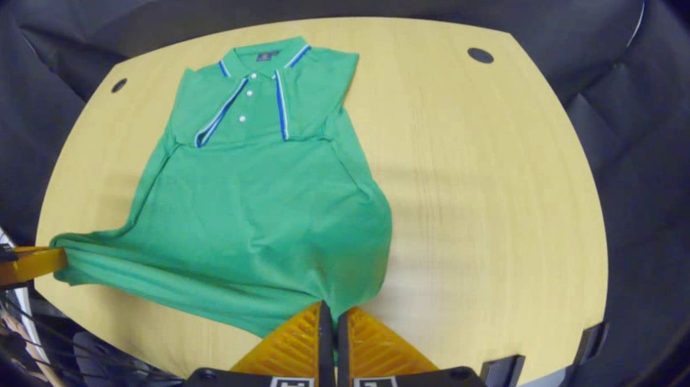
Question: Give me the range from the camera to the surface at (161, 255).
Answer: Its depth is about 27.5 centimetres.

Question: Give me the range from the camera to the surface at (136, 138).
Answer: Its depth is about 36.4 centimetres.

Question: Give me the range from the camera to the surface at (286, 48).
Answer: Its depth is about 43.4 centimetres.

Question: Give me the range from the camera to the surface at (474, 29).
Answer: Its depth is about 45.8 centimetres.

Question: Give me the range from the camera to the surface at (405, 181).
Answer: Its depth is about 31.4 centimetres.

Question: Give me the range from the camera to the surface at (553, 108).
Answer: Its depth is about 35.7 centimetres.

